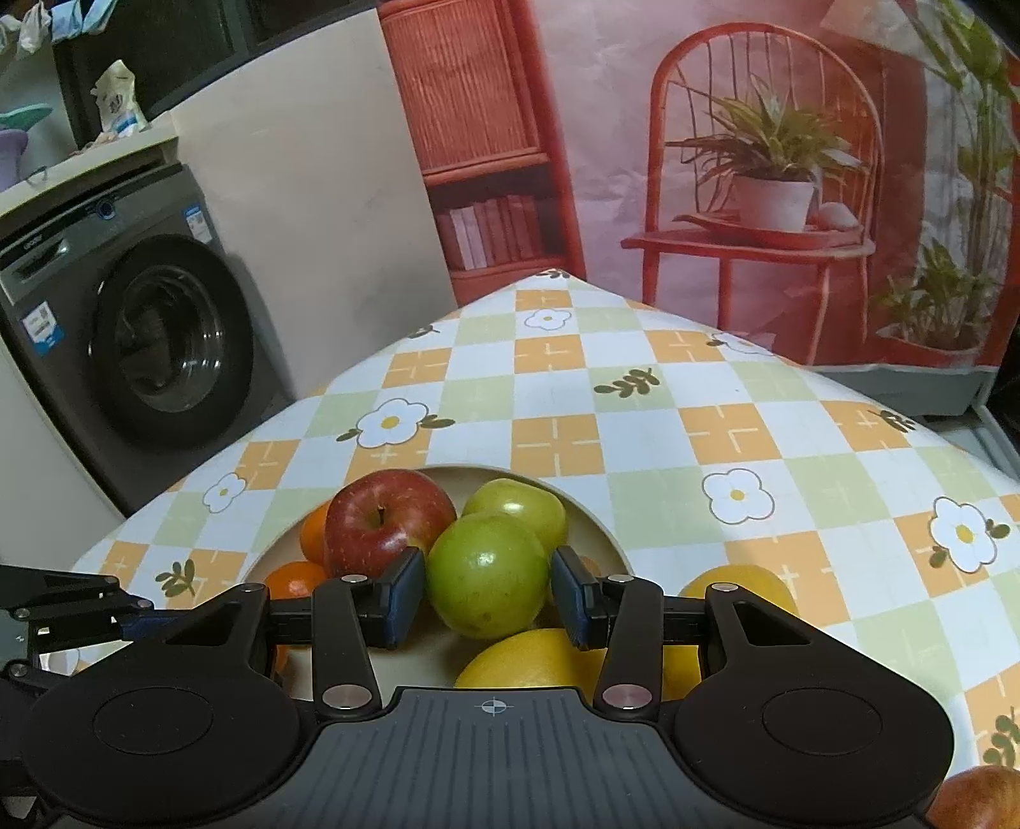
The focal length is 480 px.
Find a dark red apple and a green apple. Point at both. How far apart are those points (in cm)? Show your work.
Dark red apple: pixel (391, 511), depth ~ 18.9 cm
Green apple: pixel (526, 502), depth ~ 20.1 cm
Difference across the image ~ 5.5 cm
Depth difference = 20.1 - 18.9 = 1.2 cm
Distance = sqrt(difference across the image**2 + depth difference**2) = sqrt(5.5**2 + 1.2**2) = 5.6 cm
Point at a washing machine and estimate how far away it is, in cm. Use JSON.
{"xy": [132, 335], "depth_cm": 86.4}
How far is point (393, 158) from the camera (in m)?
0.854
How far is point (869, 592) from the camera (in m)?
0.168
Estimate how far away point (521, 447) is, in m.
0.298
